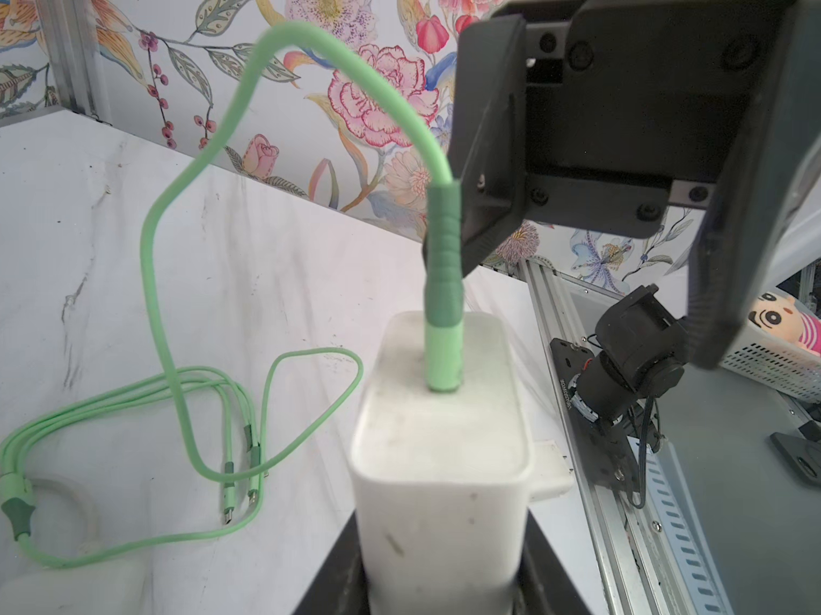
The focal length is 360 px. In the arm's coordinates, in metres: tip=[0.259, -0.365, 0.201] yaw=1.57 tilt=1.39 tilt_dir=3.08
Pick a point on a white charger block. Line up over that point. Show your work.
White charger block: pixel (441, 446)
Where the gripper would land: (444, 518)
Gap right in the picture ≈ -0.016 m
Gap up in the picture ≈ -0.010 m (measured parallel to the ground, though from here the point appears above the landing spot)
Picture right, in the arm's axes = (cos(yaw), sin(yaw)) = (cos(1.57), sin(1.57)) = (0.001, 1.000)
Picture up, in the arm's axes = (-sin(yaw), cos(yaw)) = (-1.000, 0.001)
Move = gap right · picture right + gap up · picture up = -0.016 · (0.001, 1.000) + (-0.010) · (-1.000, 0.001) = (0.010, -0.016) m
New position = tip + move = (0.259, -0.365) + (0.010, -0.016) = (0.269, -0.381) m
Length of the move = √(0.010² + (-0.016)²) = 0.019 m
Lined up to begin with (within 0.02 m)? 0.019 < 0.02, so yes
